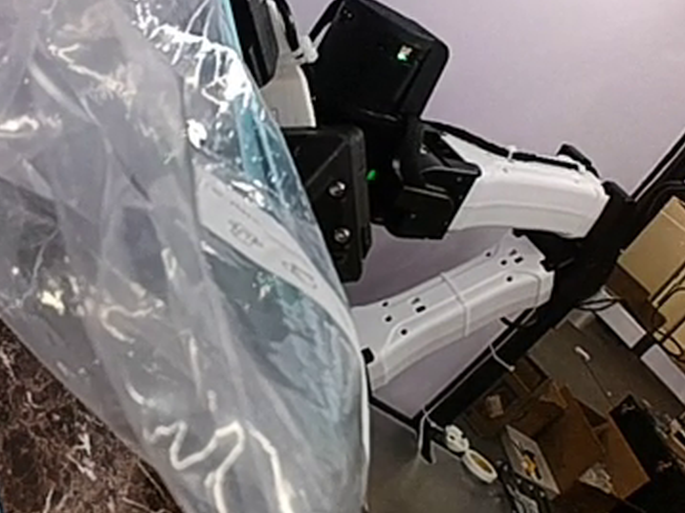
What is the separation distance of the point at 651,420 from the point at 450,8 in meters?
3.40

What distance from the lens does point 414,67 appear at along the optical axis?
35.4cm

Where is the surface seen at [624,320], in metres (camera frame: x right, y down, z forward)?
(0.356, 0.087, 0.780)

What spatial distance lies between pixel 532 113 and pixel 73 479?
585 mm

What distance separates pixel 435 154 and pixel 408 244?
35.0cm

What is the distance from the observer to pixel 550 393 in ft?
10.92

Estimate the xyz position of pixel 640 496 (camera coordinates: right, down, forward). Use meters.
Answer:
(1.562, 1.294, 3.087)

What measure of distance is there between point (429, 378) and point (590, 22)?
0.49m

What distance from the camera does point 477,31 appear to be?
66.4 centimetres

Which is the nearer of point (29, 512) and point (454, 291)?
point (29, 512)

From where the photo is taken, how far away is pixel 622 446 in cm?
326.2

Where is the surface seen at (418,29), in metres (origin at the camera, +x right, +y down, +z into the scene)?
(0.043, -0.127, 0.353)

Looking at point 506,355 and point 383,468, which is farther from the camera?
point 506,355

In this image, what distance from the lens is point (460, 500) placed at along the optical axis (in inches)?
31.35

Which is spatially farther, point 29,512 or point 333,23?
point 29,512

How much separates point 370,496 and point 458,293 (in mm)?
256

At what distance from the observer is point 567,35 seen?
0.67 meters

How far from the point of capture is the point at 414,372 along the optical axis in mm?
852

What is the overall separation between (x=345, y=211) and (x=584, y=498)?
3.31m

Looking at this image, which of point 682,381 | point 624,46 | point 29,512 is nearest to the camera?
point 29,512

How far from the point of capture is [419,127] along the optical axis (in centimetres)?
38.2

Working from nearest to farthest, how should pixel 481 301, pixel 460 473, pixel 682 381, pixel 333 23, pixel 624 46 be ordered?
pixel 333 23
pixel 481 301
pixel 624 46
pixel 682 381
pixel 460 473

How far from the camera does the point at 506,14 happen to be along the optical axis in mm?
656
